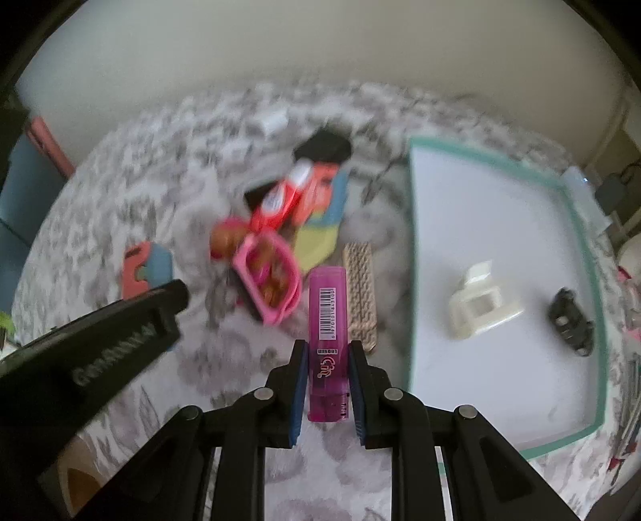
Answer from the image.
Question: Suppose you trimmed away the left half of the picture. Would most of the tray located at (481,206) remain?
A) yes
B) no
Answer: A) yes

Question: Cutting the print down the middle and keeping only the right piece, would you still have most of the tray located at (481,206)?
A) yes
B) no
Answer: A) yes

